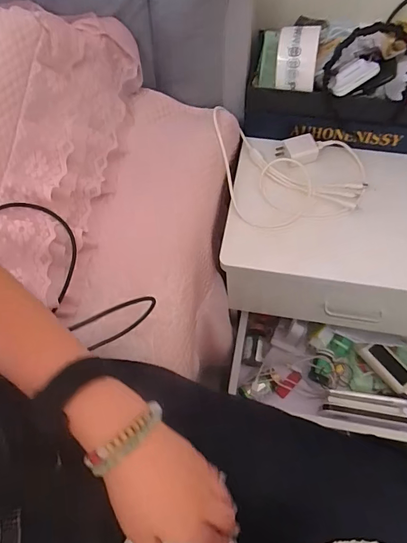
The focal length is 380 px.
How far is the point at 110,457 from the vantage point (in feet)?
0.782

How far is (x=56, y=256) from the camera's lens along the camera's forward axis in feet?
1.546

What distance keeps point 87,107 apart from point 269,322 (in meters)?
0.542

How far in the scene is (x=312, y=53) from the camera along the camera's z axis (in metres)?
0.578

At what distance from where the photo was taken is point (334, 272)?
1.831 feet

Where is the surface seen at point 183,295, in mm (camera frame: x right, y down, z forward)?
(-27, 34, 510)

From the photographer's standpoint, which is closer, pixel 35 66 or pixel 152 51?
pixel 35 66

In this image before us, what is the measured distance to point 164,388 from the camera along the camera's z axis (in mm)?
473

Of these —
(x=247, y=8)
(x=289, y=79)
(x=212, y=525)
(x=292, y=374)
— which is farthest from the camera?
(x=292, y=374)

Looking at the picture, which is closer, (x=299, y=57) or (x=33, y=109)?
(x=33, y=109)

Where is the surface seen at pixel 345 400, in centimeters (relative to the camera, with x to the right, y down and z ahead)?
(28.4, 25.9, 73.6)

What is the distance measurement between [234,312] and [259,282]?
18.9 cm

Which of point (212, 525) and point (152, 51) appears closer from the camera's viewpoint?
point (212, 525)

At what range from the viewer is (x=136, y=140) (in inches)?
22.99

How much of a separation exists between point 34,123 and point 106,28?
0.631 feet

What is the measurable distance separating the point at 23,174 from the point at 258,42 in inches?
18.26

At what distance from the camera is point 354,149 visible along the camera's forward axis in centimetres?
66.8

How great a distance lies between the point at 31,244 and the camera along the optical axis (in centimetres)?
45.8

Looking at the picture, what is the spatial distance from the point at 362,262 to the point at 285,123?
0.895 feet

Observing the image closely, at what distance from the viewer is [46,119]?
1.613 ft

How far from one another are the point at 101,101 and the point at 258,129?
0.269m

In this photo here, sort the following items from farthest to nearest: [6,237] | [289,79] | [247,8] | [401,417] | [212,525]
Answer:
[401,417], [289,79], [247,8], [6,237], [212,525]

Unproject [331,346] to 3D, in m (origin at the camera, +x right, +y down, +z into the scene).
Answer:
(0.284, 0.167, 0.818)
